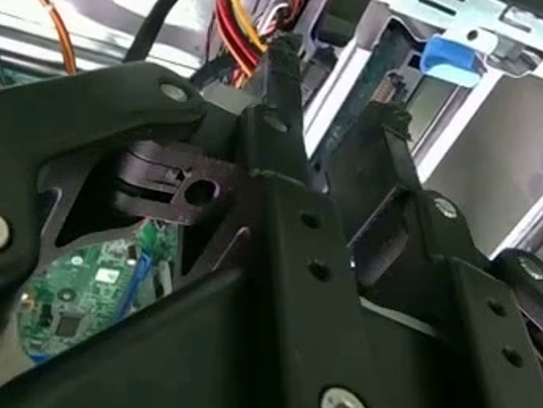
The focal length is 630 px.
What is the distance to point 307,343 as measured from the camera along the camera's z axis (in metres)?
0.07

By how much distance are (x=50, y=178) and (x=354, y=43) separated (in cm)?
12.2

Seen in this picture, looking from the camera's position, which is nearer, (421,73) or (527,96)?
(421,73)

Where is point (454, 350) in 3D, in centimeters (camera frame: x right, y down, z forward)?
(2.5, 2.0, 8.9)

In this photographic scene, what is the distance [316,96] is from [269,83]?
0.227 ft

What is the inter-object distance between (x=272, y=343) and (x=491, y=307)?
0.04m

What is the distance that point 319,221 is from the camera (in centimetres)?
9.2

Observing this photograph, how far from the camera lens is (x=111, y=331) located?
7.1 centimetres

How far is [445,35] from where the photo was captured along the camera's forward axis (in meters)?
0.17

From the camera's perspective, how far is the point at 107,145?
9.3 cm

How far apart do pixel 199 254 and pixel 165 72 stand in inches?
1.30

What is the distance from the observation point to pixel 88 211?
4.15 inches

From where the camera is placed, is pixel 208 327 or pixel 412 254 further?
pixel 412 254

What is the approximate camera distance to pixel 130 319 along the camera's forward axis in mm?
73

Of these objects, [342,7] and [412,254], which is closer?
[412,254]

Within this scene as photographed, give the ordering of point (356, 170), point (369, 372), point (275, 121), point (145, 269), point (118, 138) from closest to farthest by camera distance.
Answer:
1. point (369, 372)
2. point (118, 138)
3. point (275, 121)
4. point (356, 170)
5. point (145, 269)

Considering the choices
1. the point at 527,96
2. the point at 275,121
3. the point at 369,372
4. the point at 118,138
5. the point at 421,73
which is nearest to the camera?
the point at 369,372

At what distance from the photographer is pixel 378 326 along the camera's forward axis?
0.09 m

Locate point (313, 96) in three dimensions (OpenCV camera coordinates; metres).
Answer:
(0.013, -0.034, 0.198)

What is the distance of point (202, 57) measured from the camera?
13.13 inches

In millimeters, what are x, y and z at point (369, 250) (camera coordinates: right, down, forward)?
(20, 9, 130)

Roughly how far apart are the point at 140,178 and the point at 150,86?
0.052ft
